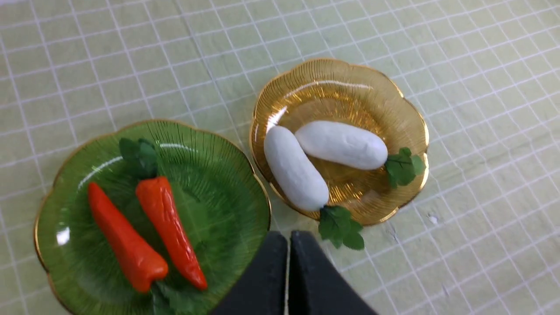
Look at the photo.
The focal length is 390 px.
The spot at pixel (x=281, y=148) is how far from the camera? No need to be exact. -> 49 cm.
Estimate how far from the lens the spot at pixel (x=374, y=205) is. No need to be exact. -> 53 cm.
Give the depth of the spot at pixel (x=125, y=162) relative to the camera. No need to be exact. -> 47 cm.
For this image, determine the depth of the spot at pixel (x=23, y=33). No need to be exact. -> 53 cm.
